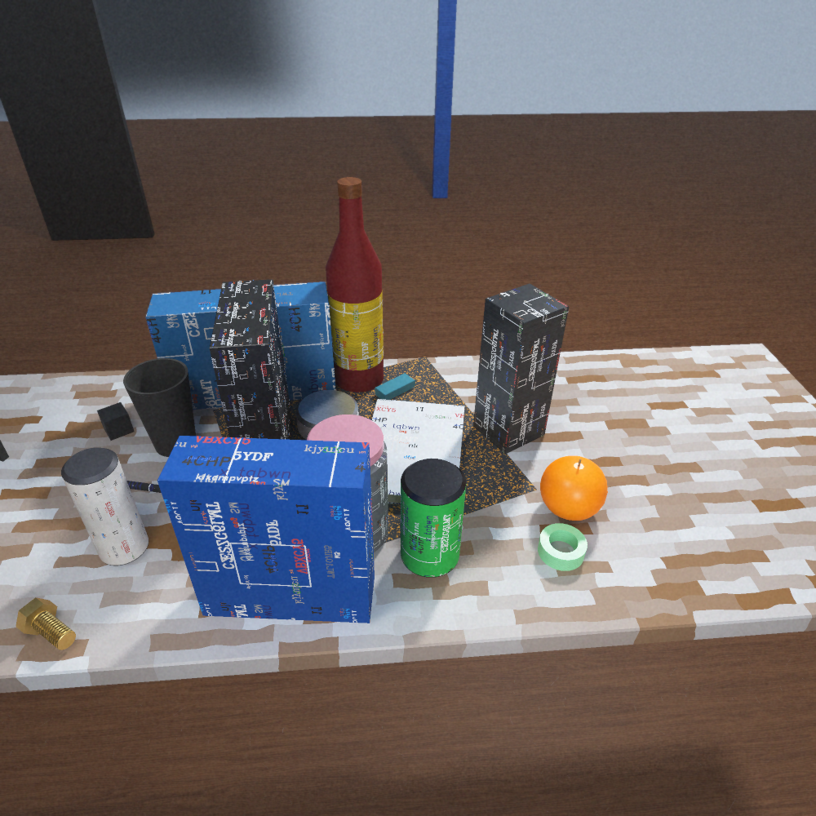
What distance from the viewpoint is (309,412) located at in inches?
33.59

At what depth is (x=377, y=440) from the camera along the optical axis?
641mm

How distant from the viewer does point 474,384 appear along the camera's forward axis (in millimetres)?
965

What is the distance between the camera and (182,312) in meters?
0.818

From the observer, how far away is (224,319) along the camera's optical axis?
714mm

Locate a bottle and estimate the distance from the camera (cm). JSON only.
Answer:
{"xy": [355, 297], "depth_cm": 84.7}

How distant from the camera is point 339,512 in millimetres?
542

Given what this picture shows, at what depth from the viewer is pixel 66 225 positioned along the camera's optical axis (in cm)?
290.8

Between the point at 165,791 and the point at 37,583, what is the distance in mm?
679

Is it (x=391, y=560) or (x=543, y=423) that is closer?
(x=391, y=560)

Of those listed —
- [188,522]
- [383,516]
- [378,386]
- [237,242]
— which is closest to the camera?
[188,522]

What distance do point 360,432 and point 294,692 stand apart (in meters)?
0.856

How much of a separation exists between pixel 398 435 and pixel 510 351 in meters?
0.193

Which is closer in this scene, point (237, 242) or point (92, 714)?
point (92, 714)

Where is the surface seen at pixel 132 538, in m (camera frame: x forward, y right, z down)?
(0.684, -0.297, 0.141)

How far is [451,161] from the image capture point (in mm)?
3889

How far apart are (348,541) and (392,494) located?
201mm

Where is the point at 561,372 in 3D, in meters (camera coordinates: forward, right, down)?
(0.992, 0.240, -0.056)

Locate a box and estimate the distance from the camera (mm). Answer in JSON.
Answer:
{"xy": [274, 526], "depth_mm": 557}
